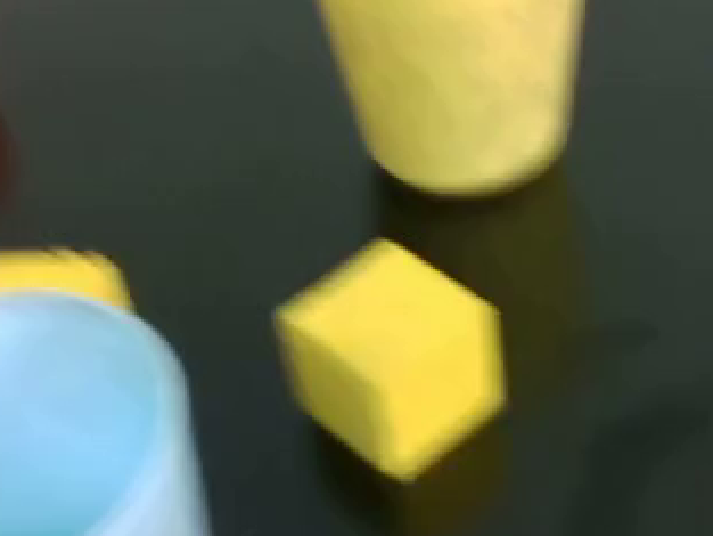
Q: Quick one: the spot at pixel (497, 304) or the spot at pixel (135, 122), which is farther out from the camera?
A: the spot at pixel (135, 122)
Q: does the spot at pixel (586, 534) sit closer to the lens than the spot at pixel (253, 352) does
(Y/N)
A: Y
Q: I'm trying to figure out if the spot at pixel (677, 206) or the spot at pixel (181, 19) is closer to the camera. Which?
A: the spot at pixel (677, 206)
Q: Please report the distance between the lens and the spot at pixel (290, 30).
A: 43.7 cm
Q: Could you tell me how far apart the spot at pixel (253, 352) and the spot at pixel (497, 304) really are?
A: 6.2 cm
